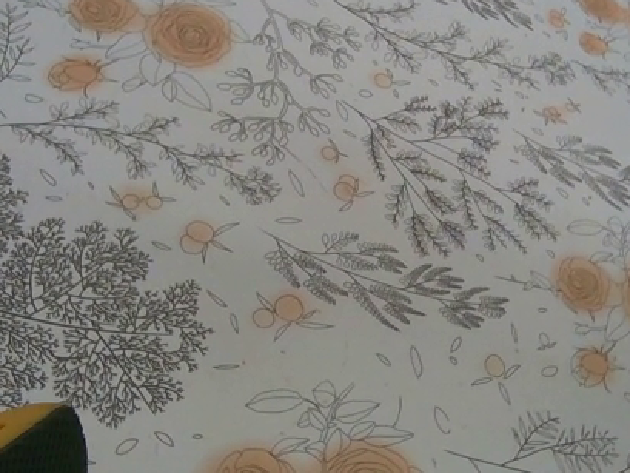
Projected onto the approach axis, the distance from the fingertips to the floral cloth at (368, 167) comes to 7.7in.
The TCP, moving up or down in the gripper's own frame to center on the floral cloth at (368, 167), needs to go 1.3in down.
